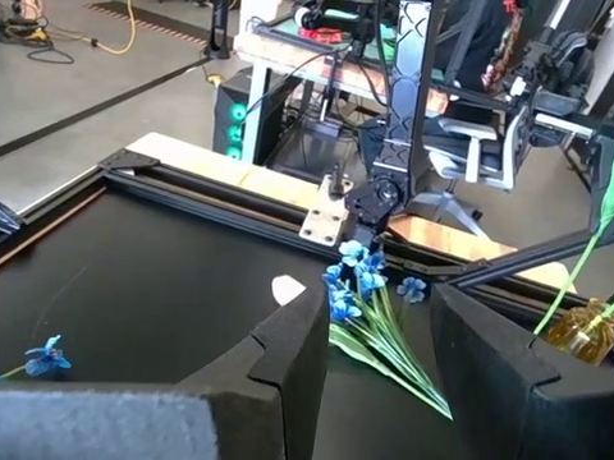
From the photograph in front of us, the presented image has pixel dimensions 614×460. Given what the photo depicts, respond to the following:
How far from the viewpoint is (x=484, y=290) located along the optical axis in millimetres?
554

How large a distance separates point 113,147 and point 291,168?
3.288 feet

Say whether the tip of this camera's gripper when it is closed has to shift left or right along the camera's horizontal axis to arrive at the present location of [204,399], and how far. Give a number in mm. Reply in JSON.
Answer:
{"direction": "left", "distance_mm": 29}

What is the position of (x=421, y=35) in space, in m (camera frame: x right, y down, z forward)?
(0.119, -0.202, 0.418)

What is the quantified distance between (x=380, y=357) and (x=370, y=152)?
5.697 feet

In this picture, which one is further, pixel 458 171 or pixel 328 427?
pixel 458 171

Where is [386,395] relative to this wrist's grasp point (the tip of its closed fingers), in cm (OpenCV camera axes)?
(6.0, 14.7, 30.2)

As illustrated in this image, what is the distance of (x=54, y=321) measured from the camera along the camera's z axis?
16.30 inches

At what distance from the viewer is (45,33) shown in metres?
3.48

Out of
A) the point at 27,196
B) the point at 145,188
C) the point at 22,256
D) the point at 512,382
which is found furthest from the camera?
the point at 27,196

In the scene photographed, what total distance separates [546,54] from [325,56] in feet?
2.61

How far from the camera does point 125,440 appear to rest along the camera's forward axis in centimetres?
3.7

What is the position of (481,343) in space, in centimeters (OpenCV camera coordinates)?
(3.2, 2.1, 7.3)

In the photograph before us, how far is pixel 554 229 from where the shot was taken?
2.67m

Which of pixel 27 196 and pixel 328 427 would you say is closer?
pixel 328 427

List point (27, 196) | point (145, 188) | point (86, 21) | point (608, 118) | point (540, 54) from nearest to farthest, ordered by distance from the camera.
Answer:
point (608, 118) < point (145, 188) < point (540, 54) < point (27, 196) < point (86, 21)

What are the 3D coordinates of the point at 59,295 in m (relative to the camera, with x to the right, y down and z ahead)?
(-0.247, 0.066, 0.438)

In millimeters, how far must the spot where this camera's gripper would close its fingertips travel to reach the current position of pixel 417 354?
388

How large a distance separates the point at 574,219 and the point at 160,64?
3463 millimetres

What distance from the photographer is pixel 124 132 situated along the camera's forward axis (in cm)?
252.1

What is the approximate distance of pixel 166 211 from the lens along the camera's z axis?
1.922ft

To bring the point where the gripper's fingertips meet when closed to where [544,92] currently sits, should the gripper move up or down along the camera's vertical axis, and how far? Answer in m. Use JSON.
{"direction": "up", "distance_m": 0.139}

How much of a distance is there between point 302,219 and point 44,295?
1.050ft

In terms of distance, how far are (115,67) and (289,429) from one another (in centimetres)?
375.2

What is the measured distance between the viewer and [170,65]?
11.627 ft

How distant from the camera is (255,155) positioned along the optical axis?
1756 millimetres

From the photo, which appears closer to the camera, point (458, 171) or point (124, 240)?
point (124, 240)
